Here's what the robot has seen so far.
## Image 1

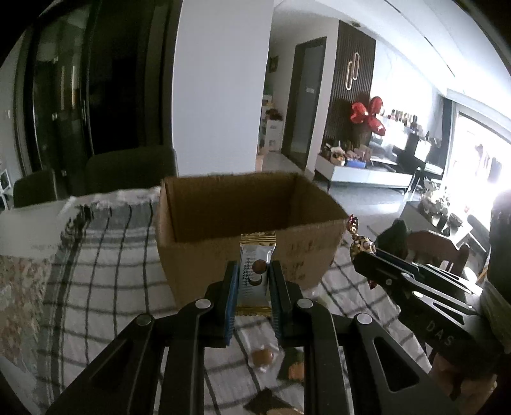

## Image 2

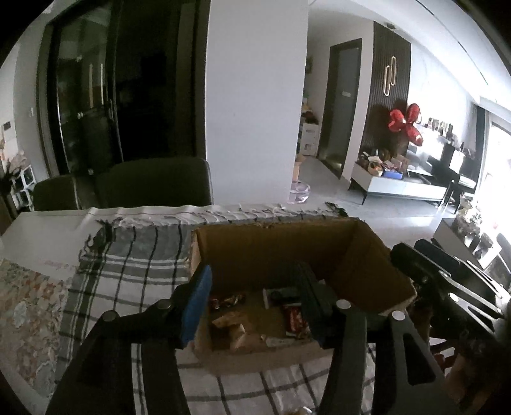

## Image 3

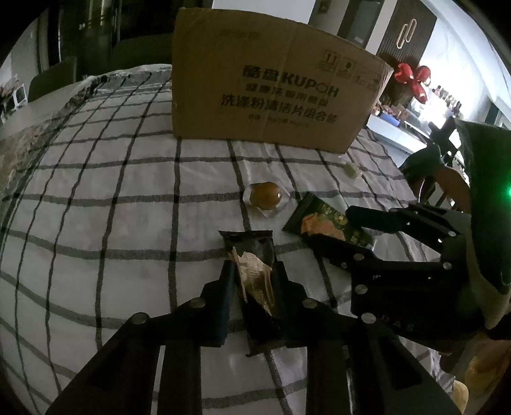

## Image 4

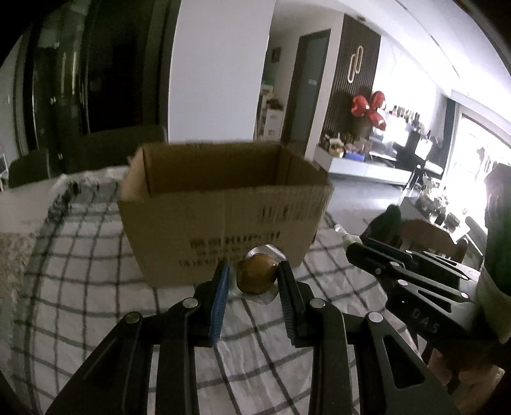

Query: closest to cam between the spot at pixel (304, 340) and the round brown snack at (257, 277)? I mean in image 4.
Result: the spot at pixel (304, 340)
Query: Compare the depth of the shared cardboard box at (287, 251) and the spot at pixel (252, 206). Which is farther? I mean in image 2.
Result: the spot at pixel (252, 206)
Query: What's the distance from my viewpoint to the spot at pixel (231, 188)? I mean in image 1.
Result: approximately 0.315 metres
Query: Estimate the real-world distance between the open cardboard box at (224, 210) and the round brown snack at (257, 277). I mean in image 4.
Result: approximately 0.084 metres
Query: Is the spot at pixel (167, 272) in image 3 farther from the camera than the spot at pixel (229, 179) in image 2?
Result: no
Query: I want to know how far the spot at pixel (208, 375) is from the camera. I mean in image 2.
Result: approximately 0.203 metres
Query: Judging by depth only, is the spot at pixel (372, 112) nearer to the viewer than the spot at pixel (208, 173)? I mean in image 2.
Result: no
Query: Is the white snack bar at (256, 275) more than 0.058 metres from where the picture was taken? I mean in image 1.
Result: yes
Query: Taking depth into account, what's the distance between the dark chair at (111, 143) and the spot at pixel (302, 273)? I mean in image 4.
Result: approximately 0.700 metres
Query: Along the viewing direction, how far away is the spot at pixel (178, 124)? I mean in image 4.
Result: approximately 1.143 metres
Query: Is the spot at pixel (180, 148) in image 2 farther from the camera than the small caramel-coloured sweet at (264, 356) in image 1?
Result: yes
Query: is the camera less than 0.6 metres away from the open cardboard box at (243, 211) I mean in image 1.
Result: yes
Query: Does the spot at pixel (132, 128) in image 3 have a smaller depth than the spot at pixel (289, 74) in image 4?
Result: yes
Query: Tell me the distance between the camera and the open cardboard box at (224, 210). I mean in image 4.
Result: approximately 0.184 metres
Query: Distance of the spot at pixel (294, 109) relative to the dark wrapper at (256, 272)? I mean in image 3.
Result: approximately 0.173 metres
